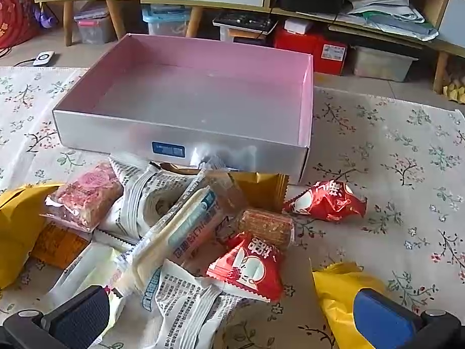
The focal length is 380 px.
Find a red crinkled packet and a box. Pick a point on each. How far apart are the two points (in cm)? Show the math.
Red crinkled packet: at (331, 200), depth ≈ 30.3 cm
Box: at (168, 99), depth ≈ 42.8 cm
Gap across the image ≈ 19.7 cm
Depth gap = 42.8 − 30.3 = 12.5 cm
Distance = √(gap across the image² + depth gap²) = √(19.7² + 12.5²) = 23.3 cm
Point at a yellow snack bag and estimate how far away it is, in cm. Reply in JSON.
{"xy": [339, 282], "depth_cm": 23.6}
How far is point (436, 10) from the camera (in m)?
0.936
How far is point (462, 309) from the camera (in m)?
0.273
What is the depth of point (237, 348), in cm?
24.1
